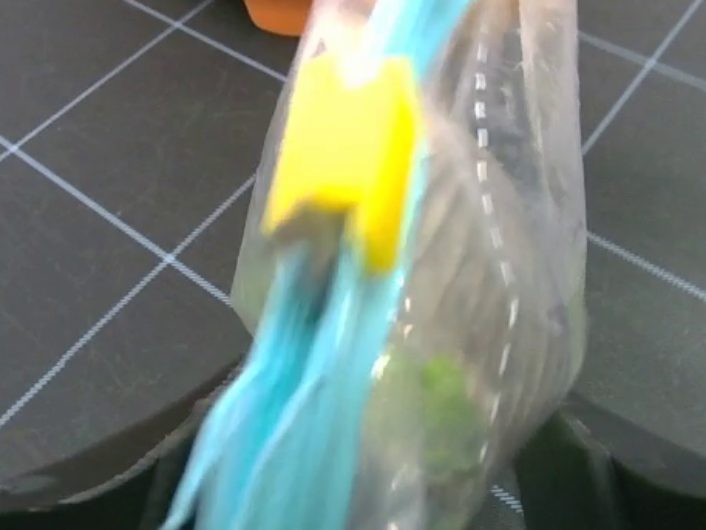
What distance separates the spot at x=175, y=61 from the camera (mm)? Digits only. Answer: 318
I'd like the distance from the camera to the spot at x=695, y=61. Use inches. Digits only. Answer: 10.8
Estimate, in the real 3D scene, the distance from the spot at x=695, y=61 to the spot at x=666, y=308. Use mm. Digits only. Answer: 137
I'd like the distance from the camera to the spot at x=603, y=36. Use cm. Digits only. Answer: 29.2
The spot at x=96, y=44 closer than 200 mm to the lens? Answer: no
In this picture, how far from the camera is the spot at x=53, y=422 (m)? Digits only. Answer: 0.217
